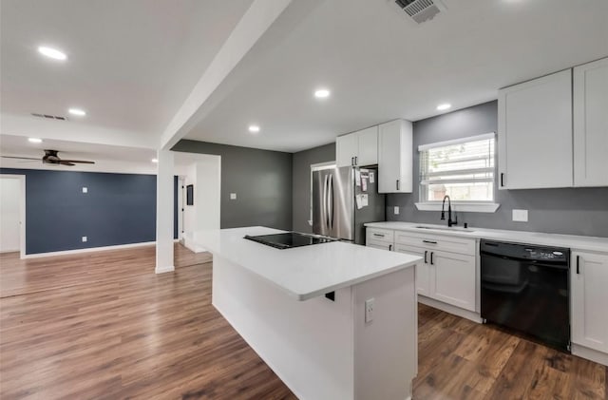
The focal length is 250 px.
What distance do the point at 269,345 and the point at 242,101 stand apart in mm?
2497

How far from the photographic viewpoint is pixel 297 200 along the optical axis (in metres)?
5.92

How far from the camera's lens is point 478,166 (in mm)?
3033

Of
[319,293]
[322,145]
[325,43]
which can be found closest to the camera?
[319,293]

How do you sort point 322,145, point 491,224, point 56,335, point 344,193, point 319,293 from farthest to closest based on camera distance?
point 322,145 > point 344,193 > point 491,224 > point 56,335 > point 319,293

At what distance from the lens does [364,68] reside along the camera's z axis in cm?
217

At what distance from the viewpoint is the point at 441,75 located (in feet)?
7.50

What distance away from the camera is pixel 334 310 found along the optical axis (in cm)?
134

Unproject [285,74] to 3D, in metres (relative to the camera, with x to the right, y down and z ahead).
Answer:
(-0.17, -1.13, 2.24)

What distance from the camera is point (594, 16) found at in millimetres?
1548

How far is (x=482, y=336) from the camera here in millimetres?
2291

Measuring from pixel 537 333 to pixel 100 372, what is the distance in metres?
3.57

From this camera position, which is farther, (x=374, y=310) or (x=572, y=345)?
(x=572, y=345)

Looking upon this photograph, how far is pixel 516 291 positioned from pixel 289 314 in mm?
2094

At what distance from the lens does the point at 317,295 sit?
3.31 ft

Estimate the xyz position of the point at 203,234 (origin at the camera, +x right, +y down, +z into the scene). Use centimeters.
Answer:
(-107, 37, 265)

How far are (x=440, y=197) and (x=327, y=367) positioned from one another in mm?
2834

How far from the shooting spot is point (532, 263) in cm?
214

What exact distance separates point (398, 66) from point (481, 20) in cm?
63

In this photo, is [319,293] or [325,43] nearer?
[319,293]

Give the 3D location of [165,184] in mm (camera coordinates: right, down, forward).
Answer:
(-2432, -267, 4371)

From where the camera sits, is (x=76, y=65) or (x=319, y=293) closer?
(x=319, y=293)

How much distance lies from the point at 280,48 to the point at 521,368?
9.81ft
